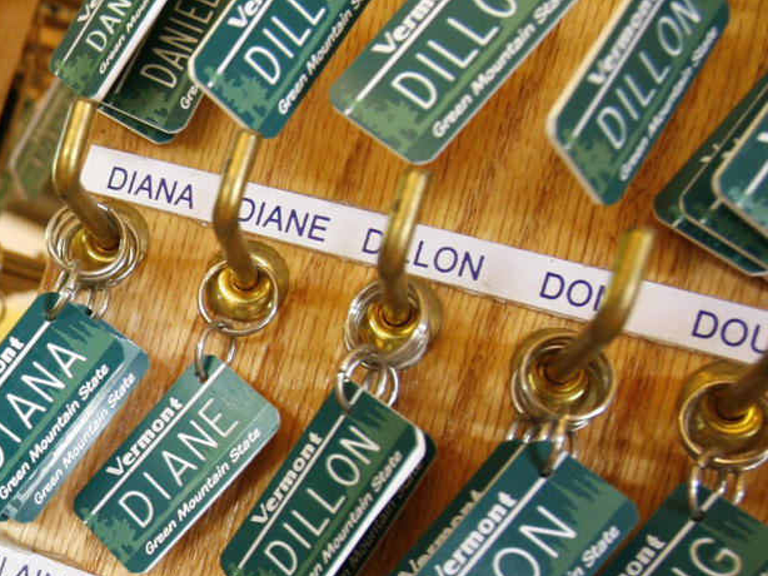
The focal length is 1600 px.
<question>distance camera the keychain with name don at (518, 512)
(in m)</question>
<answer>Relative to the camera, the keychain with name don at (518, 512) sits at a depth of 0.301 m.</answer>
